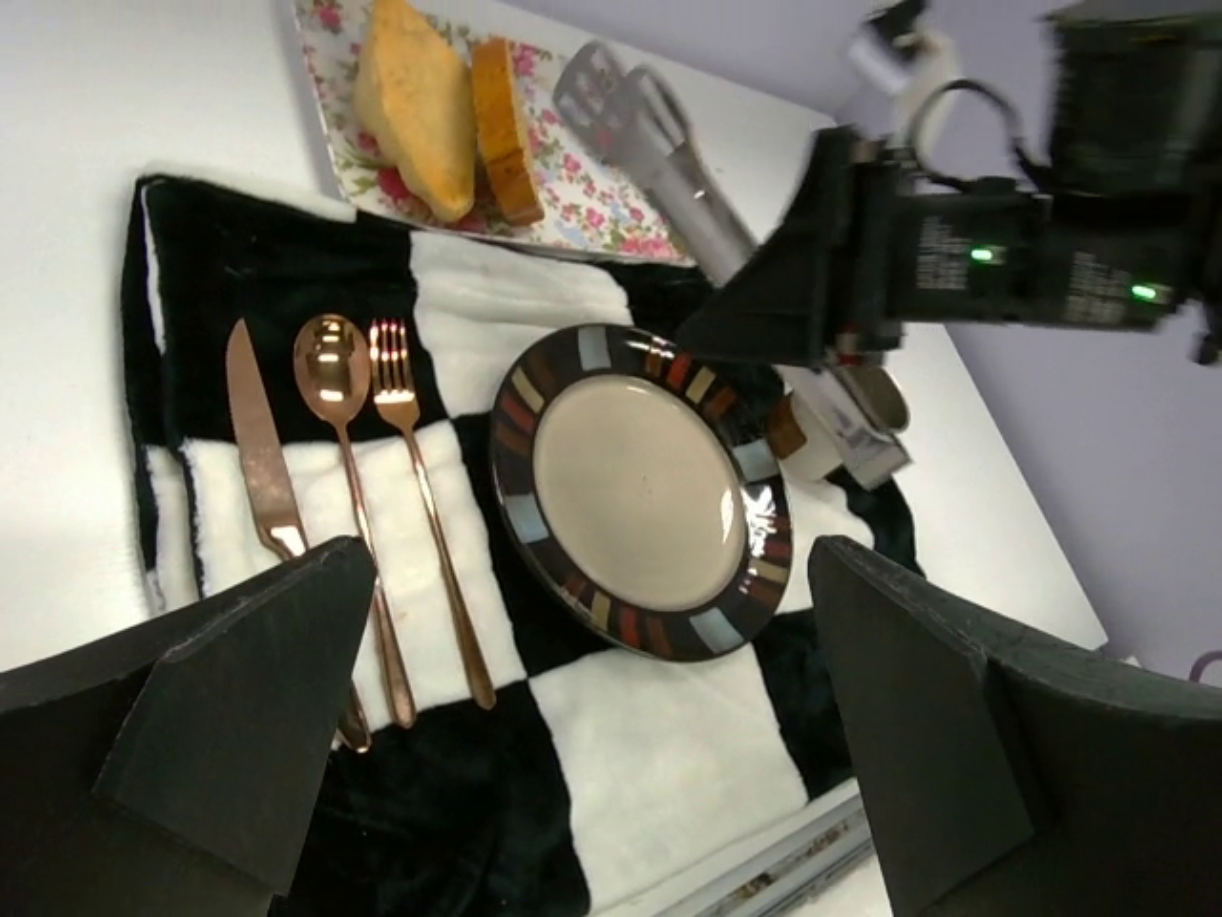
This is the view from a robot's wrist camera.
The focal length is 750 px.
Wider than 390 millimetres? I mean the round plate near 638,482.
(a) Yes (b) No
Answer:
b
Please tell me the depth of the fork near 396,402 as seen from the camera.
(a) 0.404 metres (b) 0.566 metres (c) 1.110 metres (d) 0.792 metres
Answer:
a
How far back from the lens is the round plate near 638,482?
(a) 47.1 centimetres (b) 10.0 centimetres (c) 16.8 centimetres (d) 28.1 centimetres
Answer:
a
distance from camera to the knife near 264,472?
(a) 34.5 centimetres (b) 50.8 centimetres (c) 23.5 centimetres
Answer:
a
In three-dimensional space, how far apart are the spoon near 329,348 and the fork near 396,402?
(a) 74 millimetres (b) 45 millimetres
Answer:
b
